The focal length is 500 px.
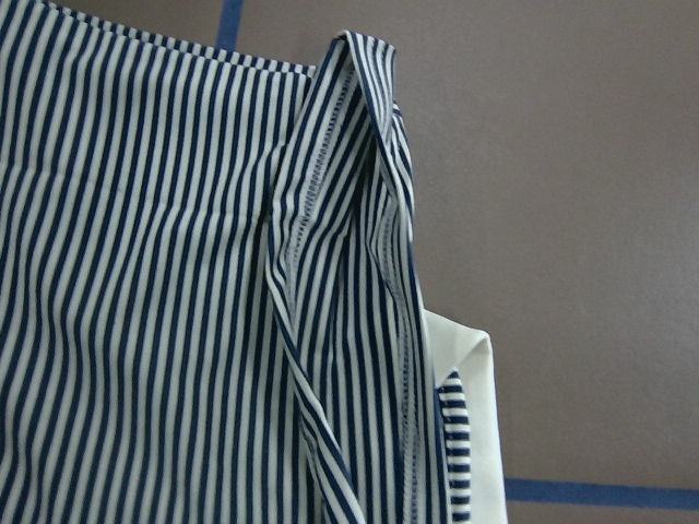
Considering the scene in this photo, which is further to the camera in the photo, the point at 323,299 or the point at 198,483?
the point at 323,299

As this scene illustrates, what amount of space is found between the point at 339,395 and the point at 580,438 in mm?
128

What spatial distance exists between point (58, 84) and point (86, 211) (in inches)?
2.35

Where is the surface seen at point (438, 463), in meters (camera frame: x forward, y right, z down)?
(0.209, 0.036, 0.084)

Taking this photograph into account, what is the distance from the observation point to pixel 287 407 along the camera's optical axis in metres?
0.209

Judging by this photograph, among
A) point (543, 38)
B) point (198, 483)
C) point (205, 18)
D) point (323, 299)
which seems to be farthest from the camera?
point (543, 38)

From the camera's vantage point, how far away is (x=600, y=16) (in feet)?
1.085

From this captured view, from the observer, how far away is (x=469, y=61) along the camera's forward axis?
11.63 inches

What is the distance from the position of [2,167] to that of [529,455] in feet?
0.883

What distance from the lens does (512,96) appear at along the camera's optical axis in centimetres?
29.6

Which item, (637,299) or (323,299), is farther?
(637,299)

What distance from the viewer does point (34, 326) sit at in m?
0.198

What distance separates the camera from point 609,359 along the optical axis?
265 mm

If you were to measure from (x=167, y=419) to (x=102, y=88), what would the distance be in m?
0.148

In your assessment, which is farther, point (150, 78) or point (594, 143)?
point (594, 143)

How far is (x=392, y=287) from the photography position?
22.0 cm

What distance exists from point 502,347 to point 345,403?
0.293 ft

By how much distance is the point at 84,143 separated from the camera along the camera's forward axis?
22.0 cm

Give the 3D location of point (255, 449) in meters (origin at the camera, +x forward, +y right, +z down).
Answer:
(0.203, -0.039, 0.076)

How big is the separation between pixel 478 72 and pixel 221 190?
16.9cm

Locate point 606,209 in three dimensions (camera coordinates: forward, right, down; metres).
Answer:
(0.290, 0.147, -0.030)

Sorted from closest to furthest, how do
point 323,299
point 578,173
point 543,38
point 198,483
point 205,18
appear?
point 198,483
point 323,299
point 205,18
point 578,173
point 543,38

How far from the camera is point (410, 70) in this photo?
0.931ft
